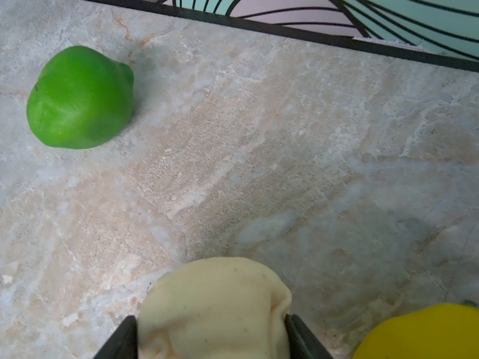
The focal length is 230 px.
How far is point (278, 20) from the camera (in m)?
0.178
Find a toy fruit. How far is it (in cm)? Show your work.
Location: (81, 97)
Edge pixels: (61, 147), (102, 55)
Size in the image = sqrt((102 - 61)^2 + (147 - 55)^2) = 101 px
True size: about 5.6 cm
Distance = focal length * true size / size in the image = 230 * 5.6 / 101 = 12.8 cm
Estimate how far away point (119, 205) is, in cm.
15.8
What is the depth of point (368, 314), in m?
0.124
